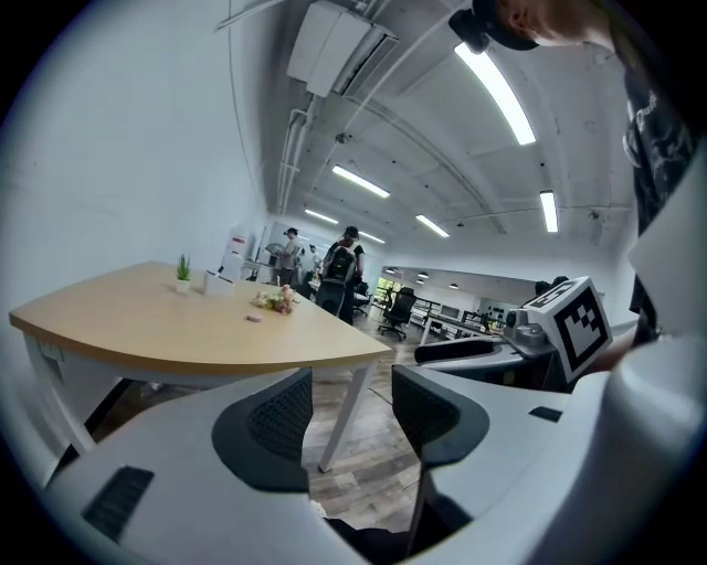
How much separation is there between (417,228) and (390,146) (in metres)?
3.50

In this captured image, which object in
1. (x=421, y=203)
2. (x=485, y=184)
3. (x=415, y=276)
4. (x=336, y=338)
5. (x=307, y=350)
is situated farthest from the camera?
(x=415, y=276)

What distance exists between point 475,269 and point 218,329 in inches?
227.83

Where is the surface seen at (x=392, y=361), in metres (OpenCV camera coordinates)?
(0.606, 1.145, 2.332)

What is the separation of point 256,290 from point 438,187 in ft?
14.30

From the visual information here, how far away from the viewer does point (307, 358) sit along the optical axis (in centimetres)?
36.3

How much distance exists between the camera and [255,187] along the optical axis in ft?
9.18

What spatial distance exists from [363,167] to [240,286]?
13.470ft

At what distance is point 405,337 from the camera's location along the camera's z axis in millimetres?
3710

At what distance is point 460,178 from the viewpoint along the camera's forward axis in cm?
256.3

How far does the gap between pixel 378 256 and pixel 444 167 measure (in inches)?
137.15

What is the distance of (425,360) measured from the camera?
0.19 meters

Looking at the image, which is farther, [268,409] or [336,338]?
[336,338]

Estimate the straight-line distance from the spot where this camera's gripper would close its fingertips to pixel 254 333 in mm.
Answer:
391

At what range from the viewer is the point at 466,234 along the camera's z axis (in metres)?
4.67

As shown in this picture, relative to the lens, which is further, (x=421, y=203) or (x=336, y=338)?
(x=421, y=203)

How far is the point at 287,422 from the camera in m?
0.07

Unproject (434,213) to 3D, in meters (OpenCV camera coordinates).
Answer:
(2.544, -2.216, 4.614)

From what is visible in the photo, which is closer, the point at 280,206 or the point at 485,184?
the point at 485,184

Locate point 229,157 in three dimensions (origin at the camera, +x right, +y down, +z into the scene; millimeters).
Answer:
(-1323, -1382, 1287)

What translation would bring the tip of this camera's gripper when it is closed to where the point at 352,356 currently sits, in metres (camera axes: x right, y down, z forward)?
(-0.006, 0.150, 0.338)

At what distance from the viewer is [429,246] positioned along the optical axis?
548.0 centimetres

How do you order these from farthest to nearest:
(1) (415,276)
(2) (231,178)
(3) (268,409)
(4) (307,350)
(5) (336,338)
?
(1) (415,276) > (2) (231,178) > (5) (336,338) > (4) (307,350) > (3) (268,409)

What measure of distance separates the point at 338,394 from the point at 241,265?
2.53 m

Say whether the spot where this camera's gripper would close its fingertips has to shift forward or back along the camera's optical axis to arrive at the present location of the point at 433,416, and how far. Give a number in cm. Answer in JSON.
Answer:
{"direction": "back", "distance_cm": 5.3}

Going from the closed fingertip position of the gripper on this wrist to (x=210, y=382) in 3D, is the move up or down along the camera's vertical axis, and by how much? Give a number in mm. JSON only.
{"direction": "down", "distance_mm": 129}

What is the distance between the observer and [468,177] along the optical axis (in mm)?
2502
